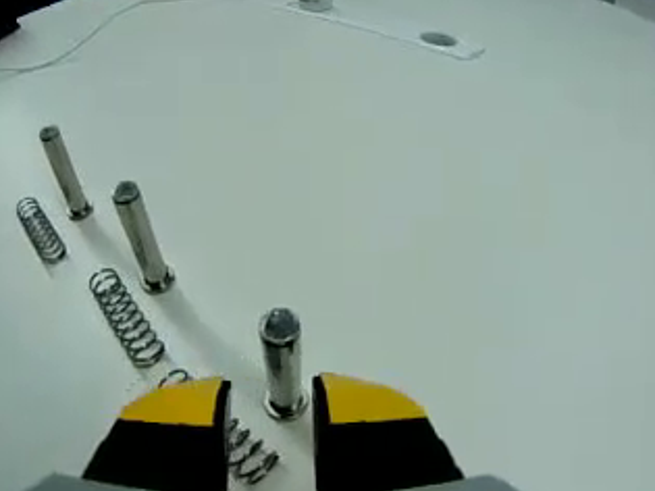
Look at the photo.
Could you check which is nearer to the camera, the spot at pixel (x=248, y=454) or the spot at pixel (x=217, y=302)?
the spot at pixel (x=248, y=454)

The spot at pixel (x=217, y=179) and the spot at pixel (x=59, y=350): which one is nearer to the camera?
the spot at pixel (x=59, y=350)

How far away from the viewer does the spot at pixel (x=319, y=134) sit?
approximately 0.292 m

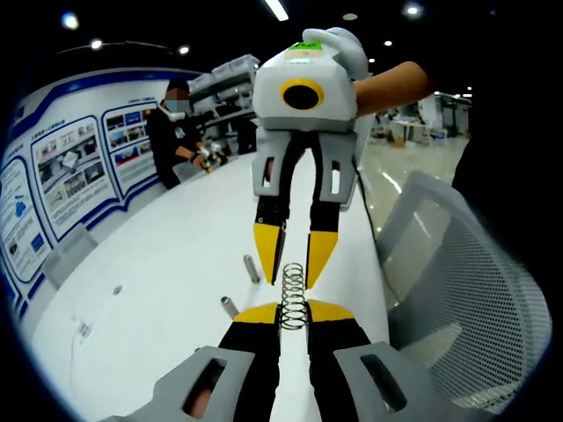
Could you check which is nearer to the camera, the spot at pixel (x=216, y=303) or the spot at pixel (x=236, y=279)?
the spot at pixel (x=216, y=303)

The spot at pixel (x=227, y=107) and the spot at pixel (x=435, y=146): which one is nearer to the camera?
the spot at pixel (x=227, y=107)

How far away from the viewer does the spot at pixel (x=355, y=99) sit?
approximately 0.112 m

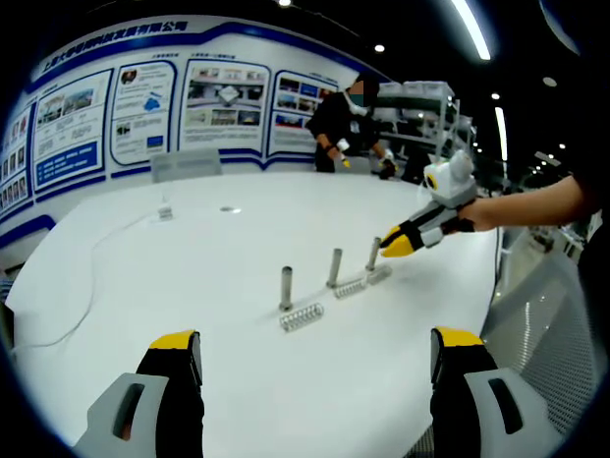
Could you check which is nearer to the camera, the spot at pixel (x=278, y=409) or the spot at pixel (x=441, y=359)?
the spot at pixel (x=441, y=359)

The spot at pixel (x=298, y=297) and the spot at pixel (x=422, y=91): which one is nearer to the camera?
the spot at pixel (x=298, y=297)

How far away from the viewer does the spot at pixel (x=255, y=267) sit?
approximately 0.318 m

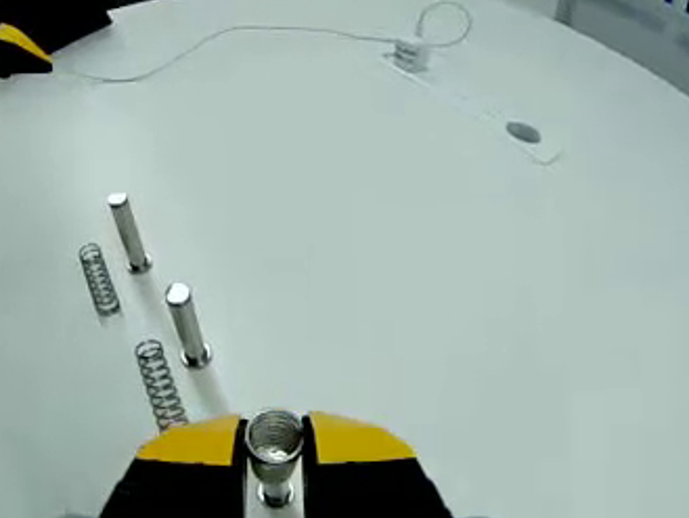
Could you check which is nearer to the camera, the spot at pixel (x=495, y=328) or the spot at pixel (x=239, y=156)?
the spot at pixel (x=495, y=328)

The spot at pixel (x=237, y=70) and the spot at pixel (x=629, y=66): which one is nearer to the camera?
the spot at pixel (x=237, y=70)

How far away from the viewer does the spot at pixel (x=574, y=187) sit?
approximately 0.373 m

